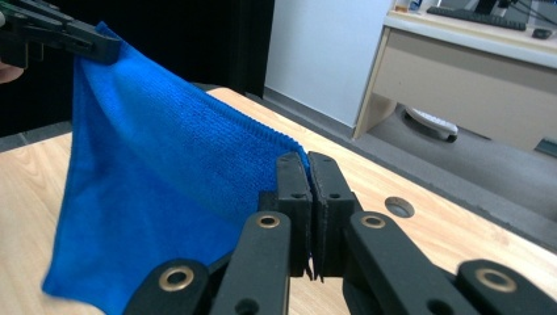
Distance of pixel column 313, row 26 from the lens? Close to 1.630 m.
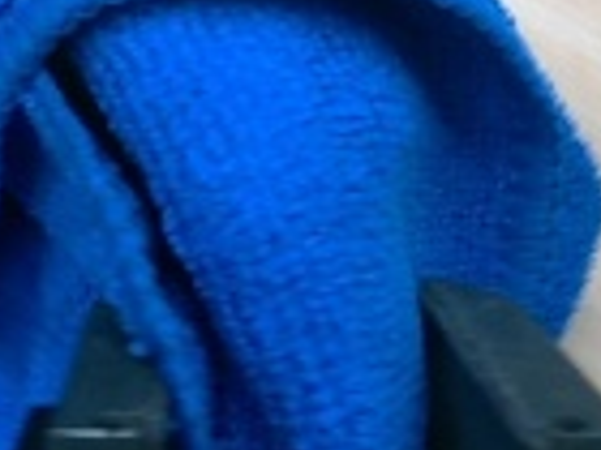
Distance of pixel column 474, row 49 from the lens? Close to 0.096 m.
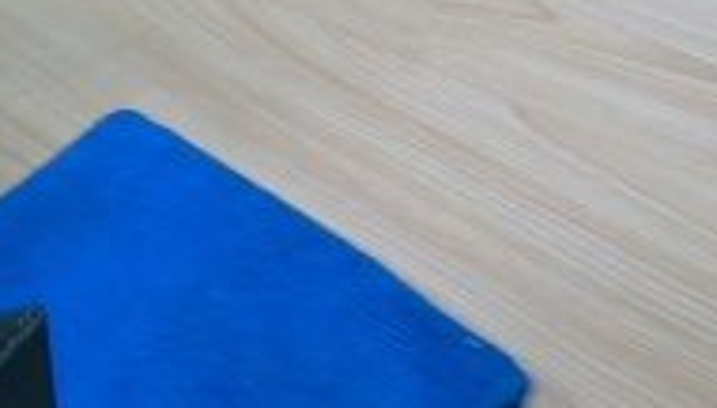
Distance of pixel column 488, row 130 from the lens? Close to 0.261 m.
